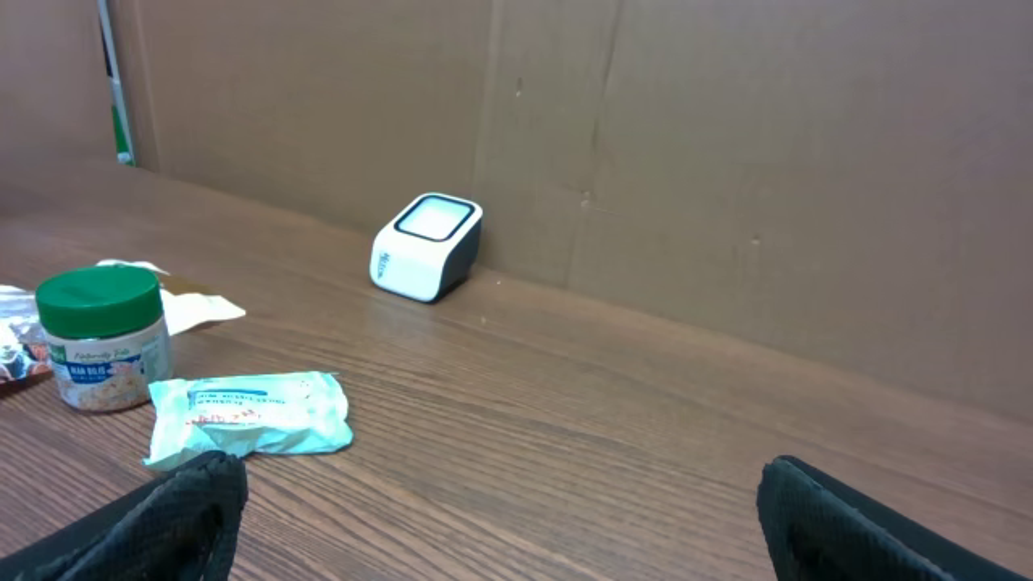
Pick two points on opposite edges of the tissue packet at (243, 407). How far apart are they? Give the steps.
Physical span ≈ 5.2 cm
Opposite edges: (240, 377), (248, 452)
Span in the image = sqrt((248 - 240)^2 + (452 - 377)^2) = 75 px
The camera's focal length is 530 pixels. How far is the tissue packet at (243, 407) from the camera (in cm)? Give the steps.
Distance = focal length * physical span / span in the image = 530 * 5.2 / 75 = 36.7 cm
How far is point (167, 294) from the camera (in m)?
0.48
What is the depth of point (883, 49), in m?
0.47
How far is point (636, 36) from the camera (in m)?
0.54
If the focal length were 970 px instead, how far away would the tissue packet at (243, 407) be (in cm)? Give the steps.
Distance = focal length * physical span / span in the image = 970 * 5.2 / 75 = 67.3 cm
